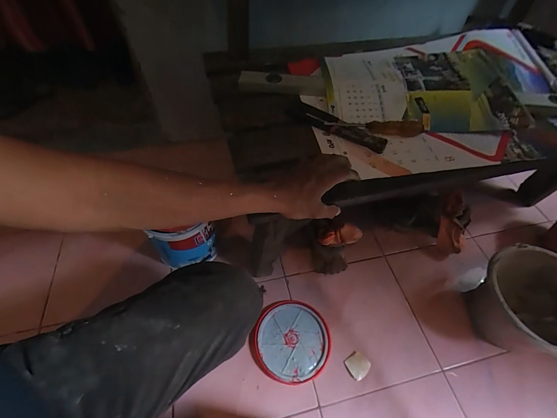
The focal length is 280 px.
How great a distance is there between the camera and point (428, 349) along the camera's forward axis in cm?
67.4

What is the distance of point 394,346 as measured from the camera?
670 mm

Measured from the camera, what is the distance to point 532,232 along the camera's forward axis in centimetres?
87.7

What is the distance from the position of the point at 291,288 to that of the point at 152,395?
42.8cm

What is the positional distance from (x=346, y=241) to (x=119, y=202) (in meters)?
0.563

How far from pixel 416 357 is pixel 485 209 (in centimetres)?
54.9

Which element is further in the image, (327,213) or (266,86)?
(266,86)

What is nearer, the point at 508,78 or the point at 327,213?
the point at 327,213

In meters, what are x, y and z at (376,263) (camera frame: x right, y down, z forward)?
(0.280, 0.154, 0.794)

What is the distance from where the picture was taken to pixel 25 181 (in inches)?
8.96

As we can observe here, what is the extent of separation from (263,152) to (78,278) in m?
0.625

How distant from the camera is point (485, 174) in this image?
0.543m

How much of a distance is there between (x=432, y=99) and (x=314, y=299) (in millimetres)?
552

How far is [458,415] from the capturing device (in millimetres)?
598

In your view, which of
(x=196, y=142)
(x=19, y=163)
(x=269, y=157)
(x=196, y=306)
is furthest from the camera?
(x=196, y=142)

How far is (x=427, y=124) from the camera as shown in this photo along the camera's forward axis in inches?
22.84

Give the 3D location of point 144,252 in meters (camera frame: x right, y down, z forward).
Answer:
(-0.368, 0.118, 0.766)

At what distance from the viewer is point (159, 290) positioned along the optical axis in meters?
0.437

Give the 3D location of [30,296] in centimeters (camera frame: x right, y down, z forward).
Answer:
(-64.6, 22.7, 72.5)

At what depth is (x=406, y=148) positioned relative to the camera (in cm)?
54.7

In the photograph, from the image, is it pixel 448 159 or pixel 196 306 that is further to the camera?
pixel 448 159

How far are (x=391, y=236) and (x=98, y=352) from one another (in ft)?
2.463

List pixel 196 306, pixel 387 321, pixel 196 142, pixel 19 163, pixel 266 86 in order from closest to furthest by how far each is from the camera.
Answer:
1. pixel 19 163
2. pixel 196 306
3. pixel 266 86
4. pixel 387 321
5. pixel 196 142
